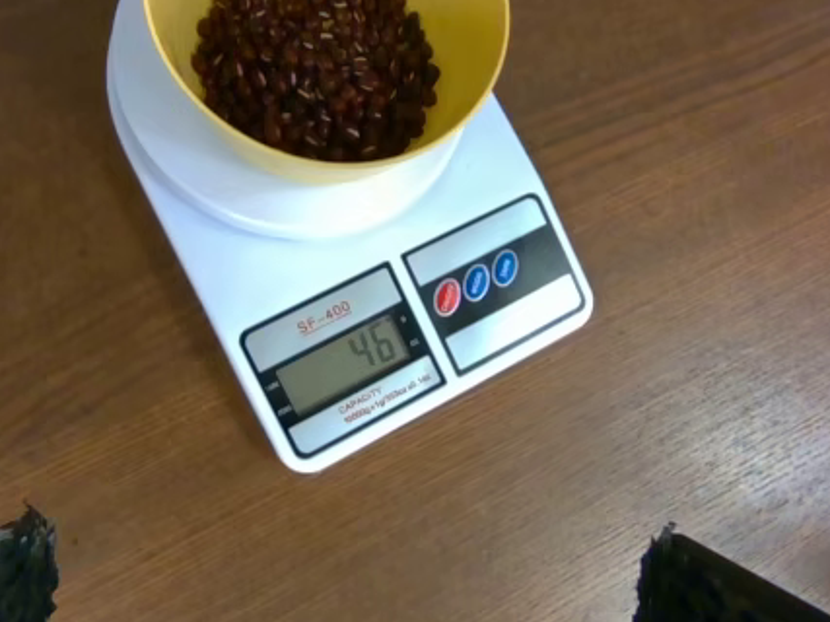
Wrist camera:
> Is the display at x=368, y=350 too big across to fit between gripper fingers set to 9 millimetres? (Y/N)
Y
> Work out the camera-relative left/right, up/down and forward/back move that takes the pale-yellow bowl at x=463, y=88 to the spot where the white scale at x=389, y=282 is. I need it in mm.
25 left, 68 down and 30 forward
> with the pale-yellow bowl at x=463, y=88 as reference, is the display up or down in the image
down
